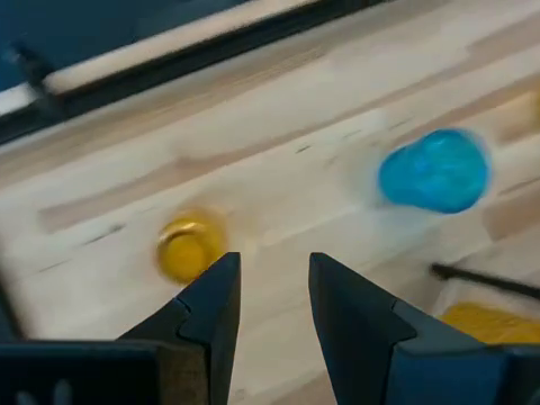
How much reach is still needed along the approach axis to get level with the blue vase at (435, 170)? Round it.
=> 0.18 m.
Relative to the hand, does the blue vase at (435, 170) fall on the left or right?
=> Right.
